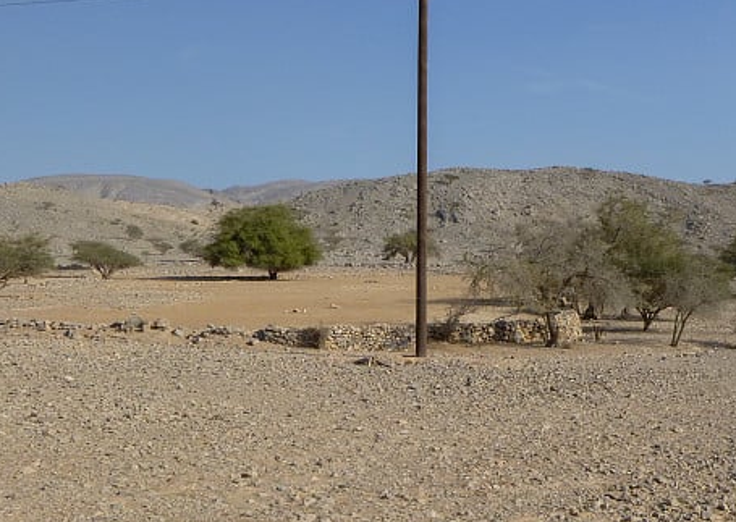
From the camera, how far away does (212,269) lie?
6243 centimetres

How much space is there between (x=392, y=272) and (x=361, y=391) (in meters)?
47.3

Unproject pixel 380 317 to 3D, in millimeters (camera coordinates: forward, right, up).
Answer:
(30180, 452, -1898)

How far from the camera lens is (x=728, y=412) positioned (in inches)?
455

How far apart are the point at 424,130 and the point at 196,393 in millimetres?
8297

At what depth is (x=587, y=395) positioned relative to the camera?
13147 millimetres

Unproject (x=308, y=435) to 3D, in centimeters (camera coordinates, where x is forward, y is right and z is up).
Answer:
(1062, -69, -204)

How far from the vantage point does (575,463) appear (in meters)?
9.27

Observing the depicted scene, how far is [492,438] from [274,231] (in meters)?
44.8

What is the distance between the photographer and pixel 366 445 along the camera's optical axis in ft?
33.3

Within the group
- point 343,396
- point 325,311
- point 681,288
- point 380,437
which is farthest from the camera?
point 325,311

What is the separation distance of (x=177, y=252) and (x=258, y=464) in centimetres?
7342

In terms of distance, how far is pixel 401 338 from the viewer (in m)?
22.6

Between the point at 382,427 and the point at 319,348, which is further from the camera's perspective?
the point at 319,348

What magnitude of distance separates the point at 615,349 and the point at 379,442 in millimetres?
13900

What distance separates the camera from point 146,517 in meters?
7.61

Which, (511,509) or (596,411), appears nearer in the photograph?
(511,509)

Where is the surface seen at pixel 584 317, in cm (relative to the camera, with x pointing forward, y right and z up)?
(2845, 693, -182)

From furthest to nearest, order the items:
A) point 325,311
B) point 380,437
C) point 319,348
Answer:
1. point 325,311
2. point 319,348
3. point 380,437

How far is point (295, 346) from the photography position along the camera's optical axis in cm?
2140

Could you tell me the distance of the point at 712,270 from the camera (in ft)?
90.1

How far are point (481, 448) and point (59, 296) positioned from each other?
1211 inches

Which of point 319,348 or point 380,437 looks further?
point 319,348
